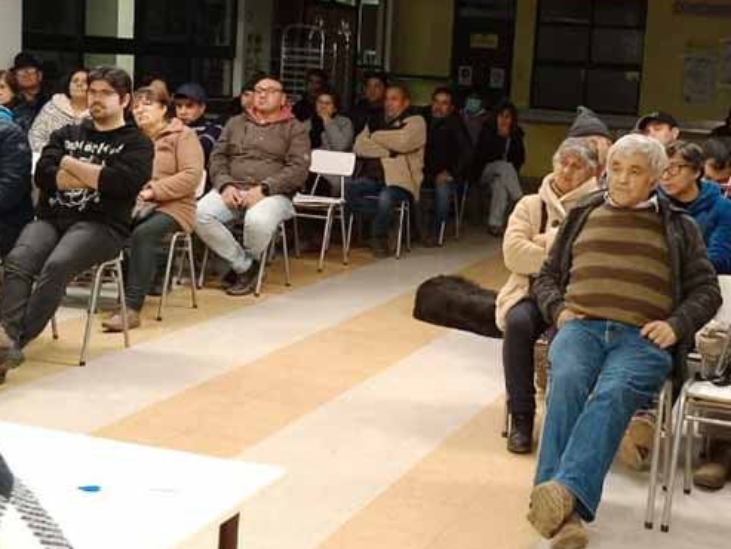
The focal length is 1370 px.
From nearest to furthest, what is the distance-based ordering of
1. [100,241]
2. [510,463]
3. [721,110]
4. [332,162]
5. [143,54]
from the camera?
[510,463], [100,241], [332,162], [143,54], [721,110]

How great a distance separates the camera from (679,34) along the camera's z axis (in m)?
15.6

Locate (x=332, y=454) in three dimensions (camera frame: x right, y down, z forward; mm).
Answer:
(-114, 640, 4894)

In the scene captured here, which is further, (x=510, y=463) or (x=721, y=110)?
(x=721, y=110)

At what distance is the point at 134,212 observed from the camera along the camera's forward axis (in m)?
6.90

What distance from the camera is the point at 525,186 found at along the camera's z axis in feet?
50.9

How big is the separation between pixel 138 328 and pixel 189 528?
4.72 m

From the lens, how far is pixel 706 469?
4.71 meters

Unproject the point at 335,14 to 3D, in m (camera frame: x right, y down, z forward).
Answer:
(-0.31, -2.76, 14.48)

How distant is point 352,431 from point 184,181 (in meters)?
2.24

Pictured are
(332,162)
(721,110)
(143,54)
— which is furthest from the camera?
(721,110)

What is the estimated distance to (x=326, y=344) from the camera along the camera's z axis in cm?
668

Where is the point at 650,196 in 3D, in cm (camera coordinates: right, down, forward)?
(95, -26, 454)

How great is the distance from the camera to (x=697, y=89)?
1549 centimetres

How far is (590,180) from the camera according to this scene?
17.2 ft

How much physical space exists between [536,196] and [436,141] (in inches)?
217

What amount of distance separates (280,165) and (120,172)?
241 centimetres

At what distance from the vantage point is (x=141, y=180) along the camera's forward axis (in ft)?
19.9

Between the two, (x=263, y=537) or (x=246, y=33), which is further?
(x=246, y=33)

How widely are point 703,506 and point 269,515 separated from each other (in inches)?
57.2

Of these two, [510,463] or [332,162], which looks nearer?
[510,463]

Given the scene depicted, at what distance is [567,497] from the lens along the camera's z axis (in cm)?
388

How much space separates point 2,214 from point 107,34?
4689 millimetres
